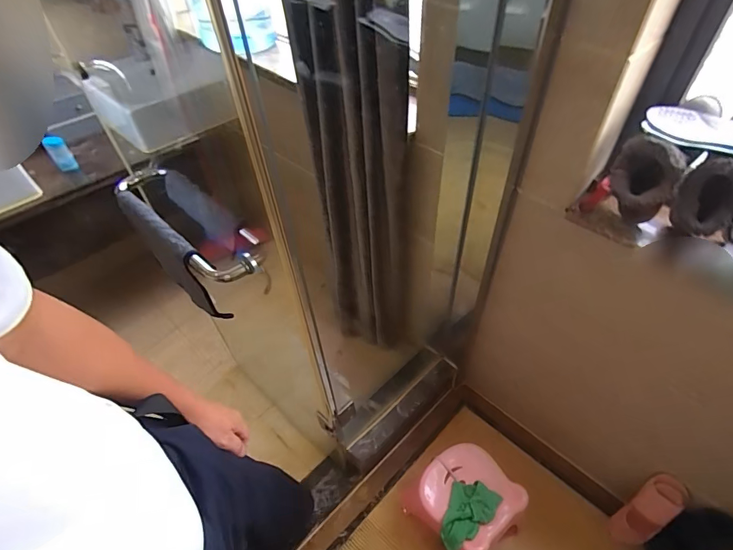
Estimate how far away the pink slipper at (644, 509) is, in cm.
111.6
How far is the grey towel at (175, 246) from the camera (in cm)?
86.6
